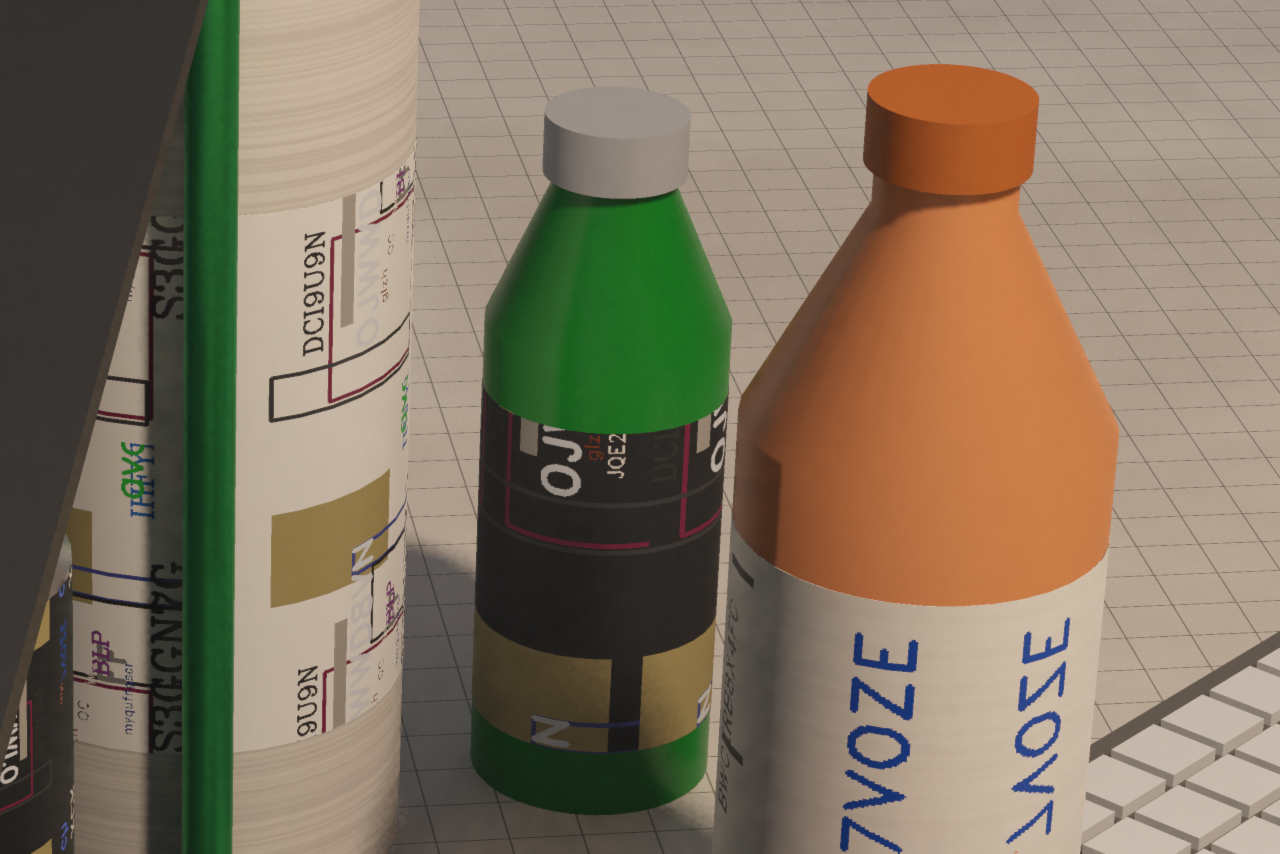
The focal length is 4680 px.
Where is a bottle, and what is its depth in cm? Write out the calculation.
Position in the image: (920, 516)
Edge pixels: (736, 452), (1114, 476)
Size in pixels = sqrt((1114 - 736)^2 + (476 - 452)^2) = 379 px
Actual size: about 6.7 cm
Depth = focal length * actual size / size in pixels = 4680 * 6.7 / 379 = 82.7 cm
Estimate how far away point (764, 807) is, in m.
0.850
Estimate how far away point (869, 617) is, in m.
0.822
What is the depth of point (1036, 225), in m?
1.314
